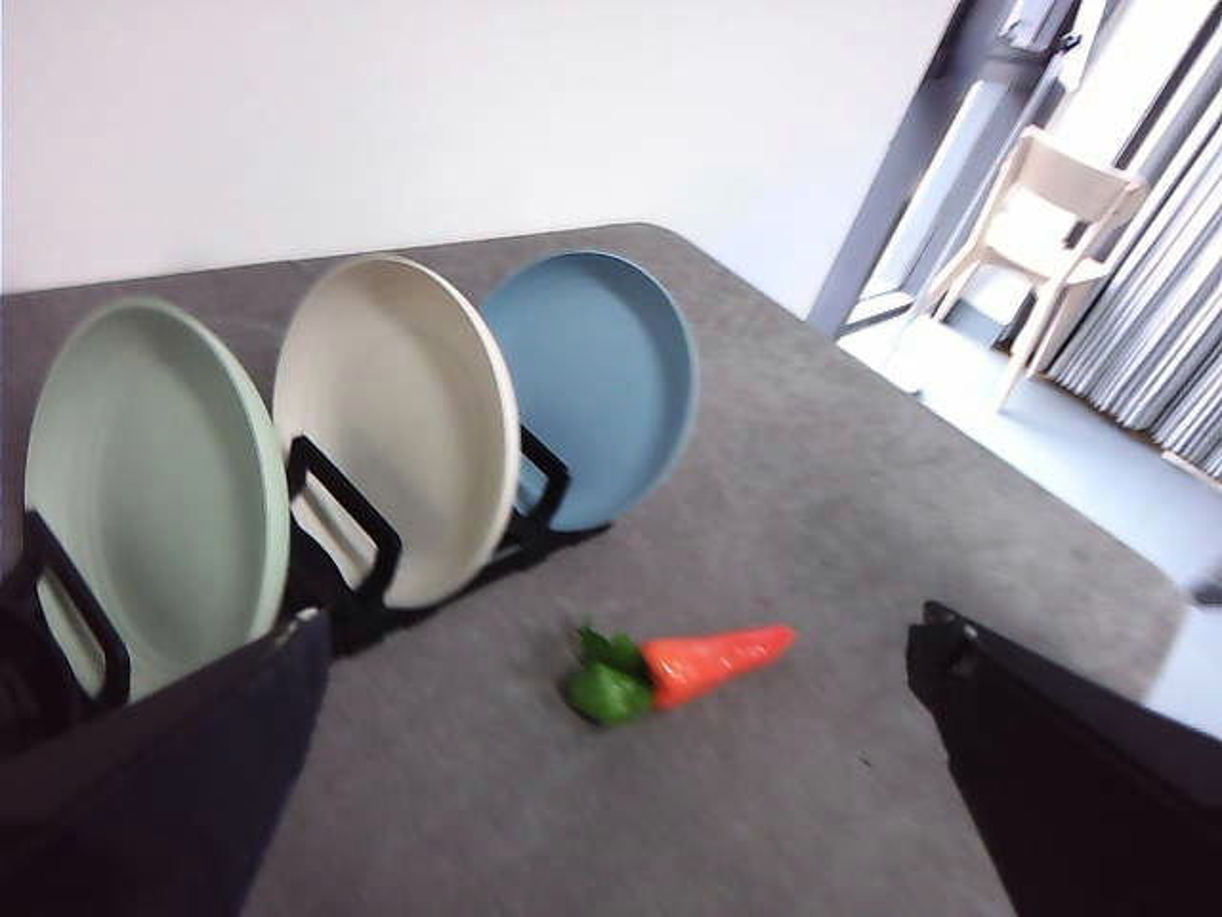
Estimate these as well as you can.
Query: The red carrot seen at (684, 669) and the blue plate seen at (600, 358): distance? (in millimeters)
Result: 228 mm.
